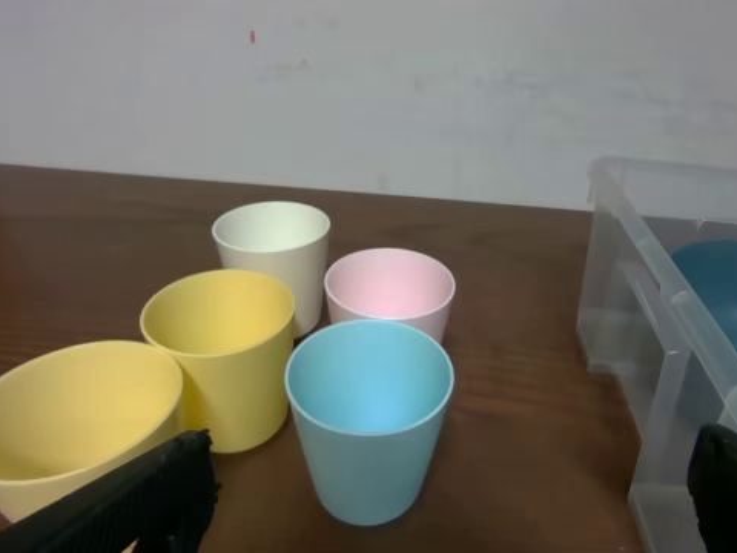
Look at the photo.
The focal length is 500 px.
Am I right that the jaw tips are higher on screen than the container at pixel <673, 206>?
No.

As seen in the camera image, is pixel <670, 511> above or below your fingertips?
In the camera image, pixel <670, 511> is below the fingertips.

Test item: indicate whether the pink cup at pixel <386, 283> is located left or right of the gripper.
The pink cup at pixel <386, 283> is positioned to the gripper's left.

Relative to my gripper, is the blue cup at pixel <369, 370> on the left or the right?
Relative to my fingers, the blue cup at pixel <369, 370> is on my left.

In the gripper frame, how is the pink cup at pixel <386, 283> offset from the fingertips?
In gripper coordinates, the offset from the fingertips to the pink cup at pixel <386, 283> is 4.2 cm to the left, 9.4 cm down and 25.9 cm forward.

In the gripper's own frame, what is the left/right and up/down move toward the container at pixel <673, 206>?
The alignment correction needed for the container at pixel <673, 206> in the end effector's frame is 17.0 cm to the right and 4.2 cm down.

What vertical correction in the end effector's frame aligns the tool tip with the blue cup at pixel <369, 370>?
For the arm to point straight at the blue cup at pixel <369, 370>, its up/down shift in the end effector's frame is 9.7 cm down.

